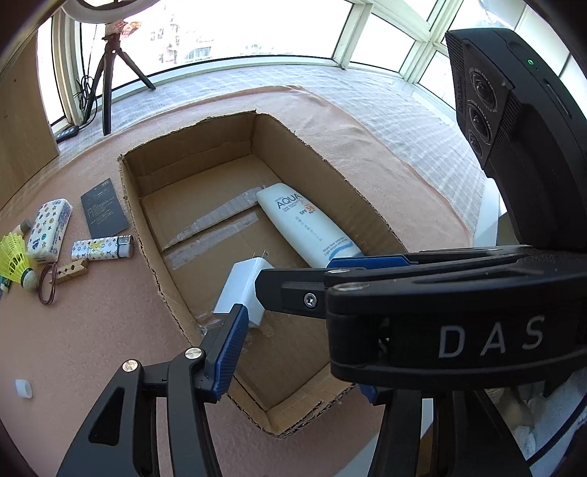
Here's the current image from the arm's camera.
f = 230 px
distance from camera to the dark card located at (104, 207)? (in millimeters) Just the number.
191
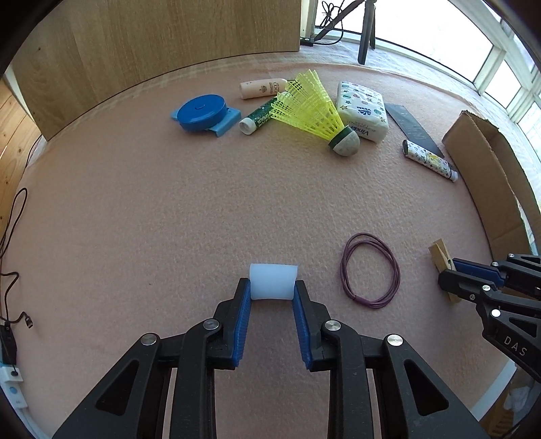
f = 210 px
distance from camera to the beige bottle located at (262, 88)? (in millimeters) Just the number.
189
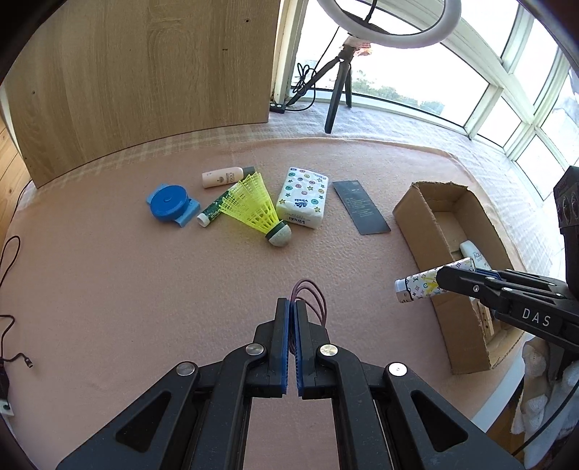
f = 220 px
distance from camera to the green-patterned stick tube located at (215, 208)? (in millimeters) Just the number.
243
